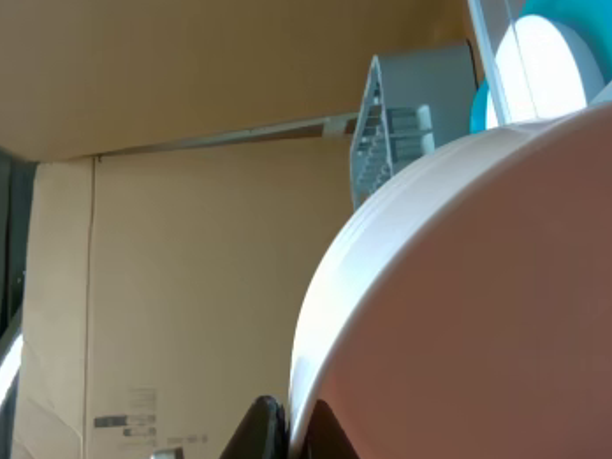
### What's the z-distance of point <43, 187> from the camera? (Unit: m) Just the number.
1.180

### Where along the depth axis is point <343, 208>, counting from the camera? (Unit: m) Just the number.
1.227

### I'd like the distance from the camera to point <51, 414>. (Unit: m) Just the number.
1.074

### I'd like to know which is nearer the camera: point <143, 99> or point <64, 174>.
point <143, 99>

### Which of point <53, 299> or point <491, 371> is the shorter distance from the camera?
point <491, 371>

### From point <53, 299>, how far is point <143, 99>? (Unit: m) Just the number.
0.472

